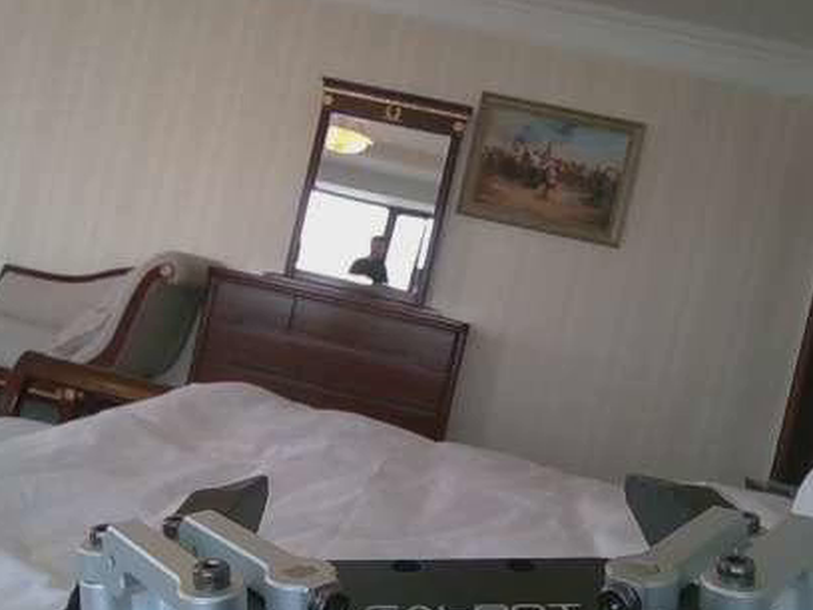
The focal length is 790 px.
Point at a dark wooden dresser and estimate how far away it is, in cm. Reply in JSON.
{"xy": [319, 345], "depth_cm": 326.6}
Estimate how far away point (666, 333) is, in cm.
361.3
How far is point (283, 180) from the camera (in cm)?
371.8
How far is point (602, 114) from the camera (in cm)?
362.6
